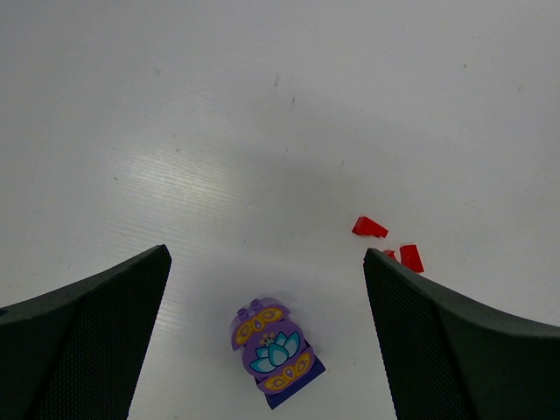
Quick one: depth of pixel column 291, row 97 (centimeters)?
Estimated at 36.8 centimeters.

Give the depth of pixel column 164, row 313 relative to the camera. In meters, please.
0.334 meters.

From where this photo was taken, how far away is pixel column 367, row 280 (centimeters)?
Pixel column 367, row 280 sits about 14.4 centimeters away.

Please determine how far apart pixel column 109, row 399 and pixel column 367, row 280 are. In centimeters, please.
About 10.1 centimeters apart.

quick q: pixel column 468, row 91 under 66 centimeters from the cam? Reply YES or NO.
YES

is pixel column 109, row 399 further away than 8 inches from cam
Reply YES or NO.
NO

